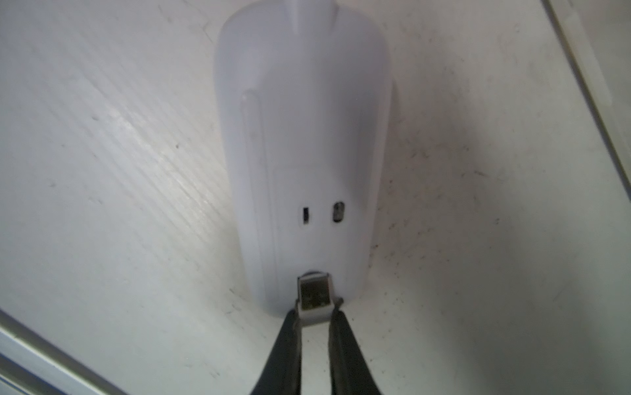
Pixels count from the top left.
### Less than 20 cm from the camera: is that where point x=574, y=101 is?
Yes

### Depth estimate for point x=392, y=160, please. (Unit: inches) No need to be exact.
About 4 in

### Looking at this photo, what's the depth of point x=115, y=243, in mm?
About 89 mm

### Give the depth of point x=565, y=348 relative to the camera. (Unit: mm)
About 176 mm

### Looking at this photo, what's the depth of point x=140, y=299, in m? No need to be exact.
About 0.10 m

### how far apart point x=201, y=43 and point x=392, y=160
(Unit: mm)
About 91 mm

